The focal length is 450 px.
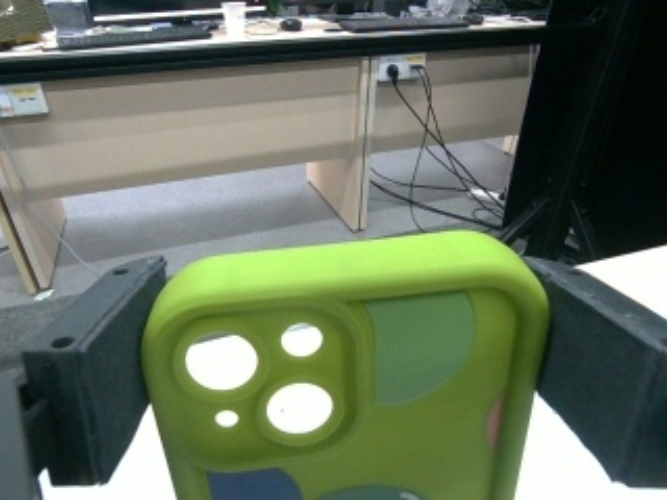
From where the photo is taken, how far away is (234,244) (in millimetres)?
1803

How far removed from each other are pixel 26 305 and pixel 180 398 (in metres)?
1.720

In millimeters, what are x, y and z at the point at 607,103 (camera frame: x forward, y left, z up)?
(1271, -738, 398)

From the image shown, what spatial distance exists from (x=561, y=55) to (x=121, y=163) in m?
1.326

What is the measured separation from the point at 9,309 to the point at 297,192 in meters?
1.278

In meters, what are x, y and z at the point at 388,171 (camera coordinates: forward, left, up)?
(2.280, -0.270, 0.389)

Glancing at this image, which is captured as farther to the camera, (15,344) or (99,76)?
(15,344)

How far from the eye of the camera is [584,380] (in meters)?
0.081

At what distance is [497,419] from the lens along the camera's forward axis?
9.4cm

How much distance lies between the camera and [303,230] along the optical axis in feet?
6.227

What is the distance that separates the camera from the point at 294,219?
1.968 m

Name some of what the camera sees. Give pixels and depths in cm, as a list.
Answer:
- lime-green rubbery phone case (351, 376): 8.6 cm

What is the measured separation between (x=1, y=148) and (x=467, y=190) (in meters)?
1.820

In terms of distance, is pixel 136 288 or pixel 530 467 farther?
pixel 530 467

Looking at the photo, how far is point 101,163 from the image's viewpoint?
140.6 centimetres

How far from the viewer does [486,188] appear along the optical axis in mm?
2124

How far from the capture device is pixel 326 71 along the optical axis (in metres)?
1.487
